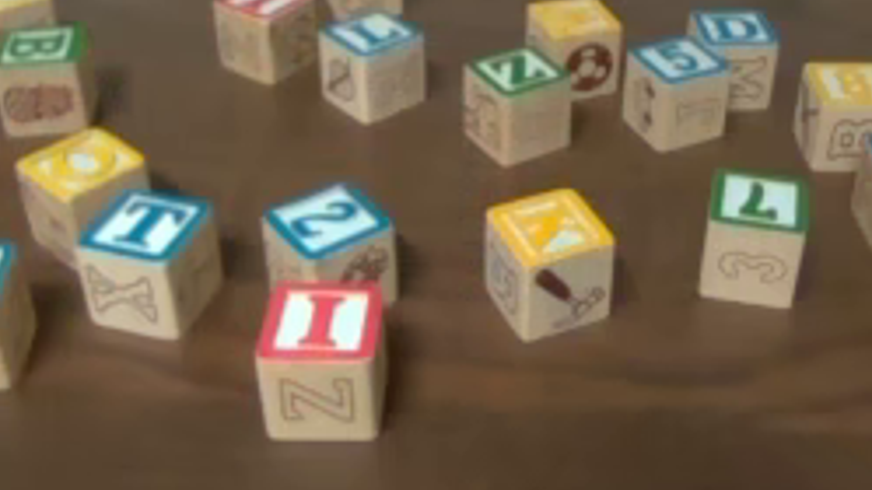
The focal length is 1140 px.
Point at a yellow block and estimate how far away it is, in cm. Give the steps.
Position in the image: (551, 229)
Edge pixels: (505, 240), (595, 213)
Span in pixels = √((595 − 505)² + (240 − 213)²) = 94 px
Actual span ≈ 2.9 cm
Depth = focal length × actual span / span in pixels = 1140 × 2.9 / 94 = 35.2 cm
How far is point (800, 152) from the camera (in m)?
0.428
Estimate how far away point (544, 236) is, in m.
0.333
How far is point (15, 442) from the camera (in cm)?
29.9
